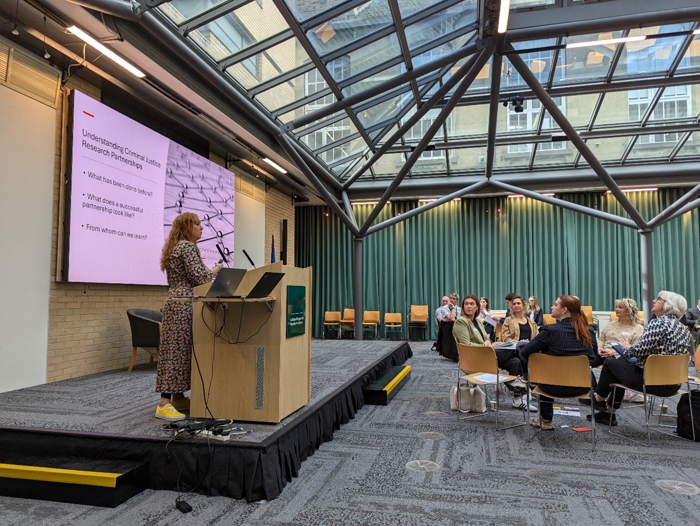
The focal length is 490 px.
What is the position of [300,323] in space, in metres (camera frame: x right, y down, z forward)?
(-0.38, 0.46, 3.74)

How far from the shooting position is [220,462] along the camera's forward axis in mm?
2984

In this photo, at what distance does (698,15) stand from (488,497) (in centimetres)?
604

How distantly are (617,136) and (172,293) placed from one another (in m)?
10.2

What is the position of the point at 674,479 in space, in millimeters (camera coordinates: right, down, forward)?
(2168, 1446, 3264)

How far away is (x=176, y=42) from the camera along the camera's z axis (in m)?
5.80

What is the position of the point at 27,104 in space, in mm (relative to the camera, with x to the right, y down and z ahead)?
(-3538, -1737, 5352)

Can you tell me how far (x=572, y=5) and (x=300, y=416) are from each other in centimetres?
623

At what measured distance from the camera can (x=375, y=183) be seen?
13.1m

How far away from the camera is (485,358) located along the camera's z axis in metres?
4.70

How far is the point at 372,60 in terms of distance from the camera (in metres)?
7.54

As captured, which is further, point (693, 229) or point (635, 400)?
point (693, 229)

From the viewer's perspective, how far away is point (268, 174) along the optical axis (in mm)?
10953

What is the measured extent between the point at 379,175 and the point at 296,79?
5.41 metres

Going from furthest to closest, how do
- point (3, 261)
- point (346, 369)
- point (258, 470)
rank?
point (346, 369), point (3, 261), point (258, 470)

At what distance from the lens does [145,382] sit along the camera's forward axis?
5.55 meters

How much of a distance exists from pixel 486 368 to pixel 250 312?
97.3 inches

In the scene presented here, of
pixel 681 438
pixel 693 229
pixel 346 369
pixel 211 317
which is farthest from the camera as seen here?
pixel 693 229

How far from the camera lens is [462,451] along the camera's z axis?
3.82m

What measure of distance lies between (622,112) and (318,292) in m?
8.65

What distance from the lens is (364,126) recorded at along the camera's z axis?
9.99 m

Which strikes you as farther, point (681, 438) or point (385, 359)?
point (385, 359)

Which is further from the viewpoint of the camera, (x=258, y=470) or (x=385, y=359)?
(x=385, y=359)
